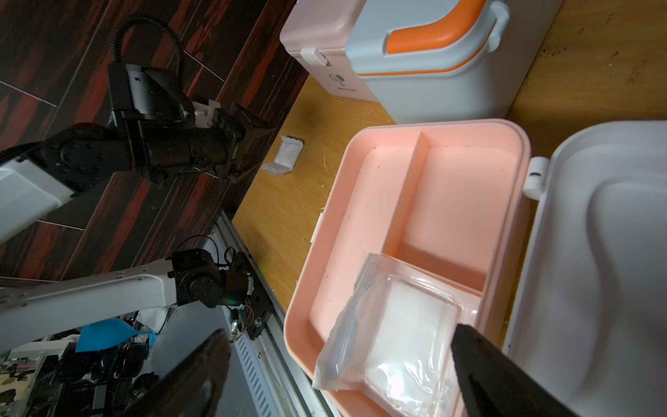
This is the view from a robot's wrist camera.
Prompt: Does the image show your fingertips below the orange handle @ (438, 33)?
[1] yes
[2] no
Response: [1] yes

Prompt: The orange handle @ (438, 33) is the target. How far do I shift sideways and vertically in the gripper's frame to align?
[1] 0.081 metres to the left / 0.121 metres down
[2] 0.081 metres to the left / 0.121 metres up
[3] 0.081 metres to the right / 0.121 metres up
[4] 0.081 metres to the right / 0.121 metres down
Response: [3] 0.081 metres to the right / 0.121 metres up

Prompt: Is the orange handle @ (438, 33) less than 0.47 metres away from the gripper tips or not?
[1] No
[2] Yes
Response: [2] Yes

